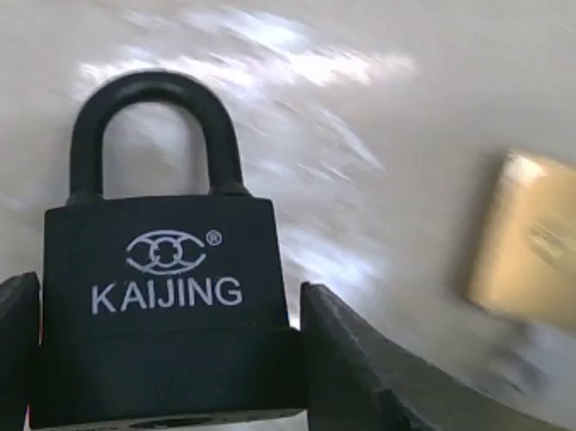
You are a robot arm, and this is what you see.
black padlock visible - Yes
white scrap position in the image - No white scrap in view
